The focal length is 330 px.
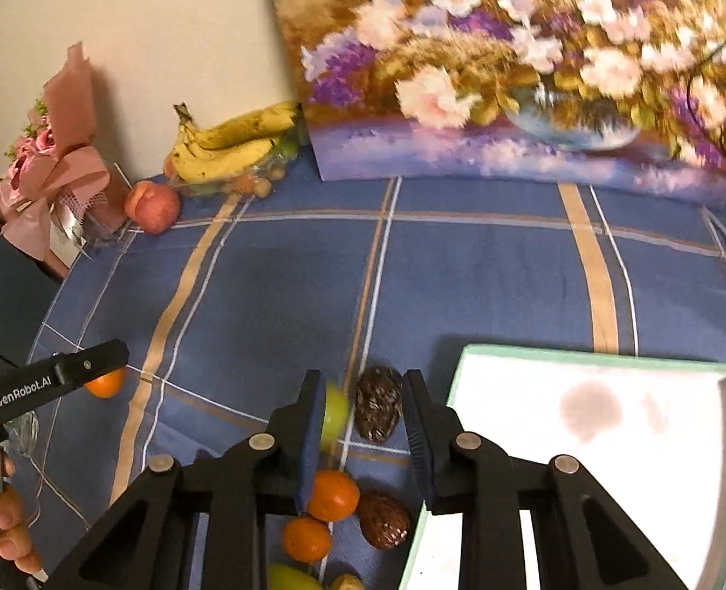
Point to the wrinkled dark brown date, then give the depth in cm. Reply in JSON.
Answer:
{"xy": [378, 404], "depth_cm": 20.9}

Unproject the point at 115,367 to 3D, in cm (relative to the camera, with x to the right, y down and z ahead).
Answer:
(-15.3, 4.5, 16.0)

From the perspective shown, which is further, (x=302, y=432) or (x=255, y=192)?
(x=255, y=192)

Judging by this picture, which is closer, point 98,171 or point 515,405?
point 515,405

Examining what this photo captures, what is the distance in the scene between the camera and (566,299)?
23.4cm

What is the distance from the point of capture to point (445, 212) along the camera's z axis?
31.8 centimetres

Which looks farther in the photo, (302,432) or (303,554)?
(303,554)

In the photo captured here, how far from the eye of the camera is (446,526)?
16.9 centimetres

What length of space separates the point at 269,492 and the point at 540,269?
0.268m

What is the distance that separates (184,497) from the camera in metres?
0.060

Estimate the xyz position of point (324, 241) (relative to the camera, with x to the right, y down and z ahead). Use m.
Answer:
(-0.038, -0.054, 0.330)

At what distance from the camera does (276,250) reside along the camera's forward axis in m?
0.338

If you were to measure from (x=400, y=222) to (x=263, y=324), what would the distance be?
0.164 meters

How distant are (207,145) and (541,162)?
43.1cm

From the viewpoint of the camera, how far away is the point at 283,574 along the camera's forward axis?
152 millimetres

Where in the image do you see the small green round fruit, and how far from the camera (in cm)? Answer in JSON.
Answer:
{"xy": [335, 410], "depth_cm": 23.1}

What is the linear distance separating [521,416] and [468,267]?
0.132 meters

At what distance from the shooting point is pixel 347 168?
374 mm

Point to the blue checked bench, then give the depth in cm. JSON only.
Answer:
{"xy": [470, 275], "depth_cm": 27.0}

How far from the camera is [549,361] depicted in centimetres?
19.7
